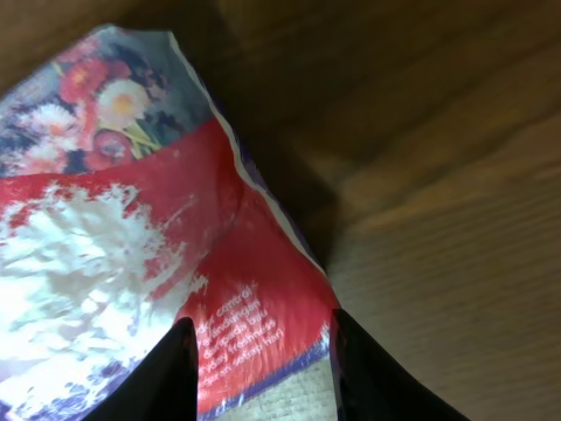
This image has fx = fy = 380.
Operator: How far away does the spot at <514, 213> sit from the point where this was shot (inches)? Roughly is fine. Say it as you would aloud.
Robot: six inches
Operator: Which is further off, the spot at <378, 234> or the spot at <12, 318>?
Robot: the spot at <378, 234>
Operator: What's the distance from my viewpoint to the spot at <235, 184> (inches)? Roughly is fine. Say it as you would aloud.
Robot: five inches
Operator: What is the distance between the camera and the spot at <440, 42> (inches)? Roughly is fine. Say it as you would aloud.
Robot: six inches
Operator: The spot at <292, 29> closer than the spot at <6, 335>? Answer yes or no.
Robot: no
Operator: I want to know how far the spot at <292, 29> is from the spot at <235, 184>. Answer in inches. Roughly is fine. Say it as you would aloud.
Robot: three inches
